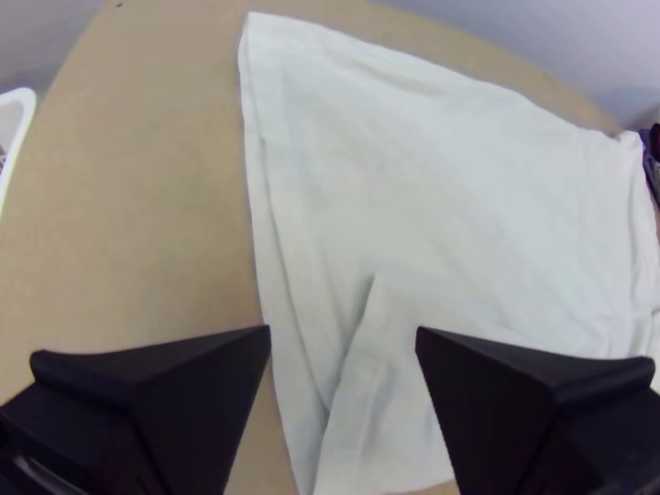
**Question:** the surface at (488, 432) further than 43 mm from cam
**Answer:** yes

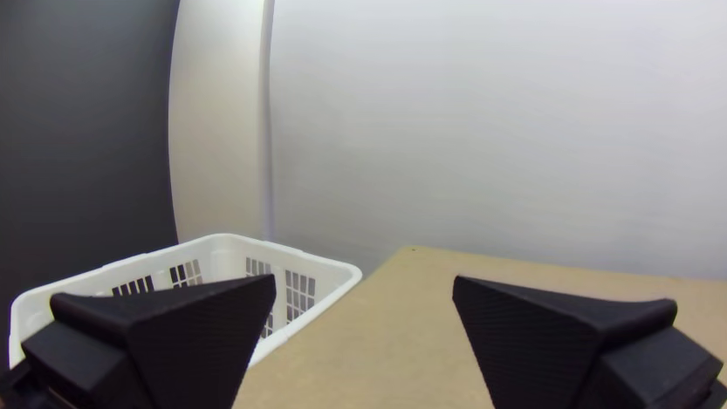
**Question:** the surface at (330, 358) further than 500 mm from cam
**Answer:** no

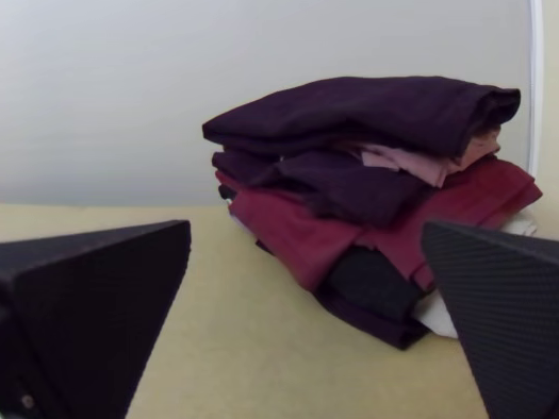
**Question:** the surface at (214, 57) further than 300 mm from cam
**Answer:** yes

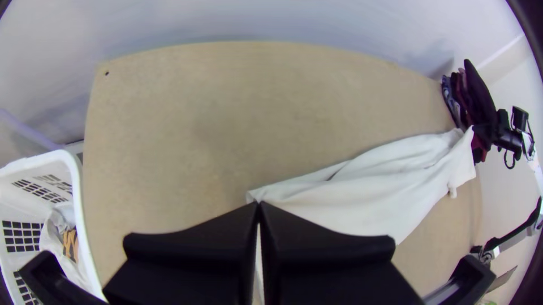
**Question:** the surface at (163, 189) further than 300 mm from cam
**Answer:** no

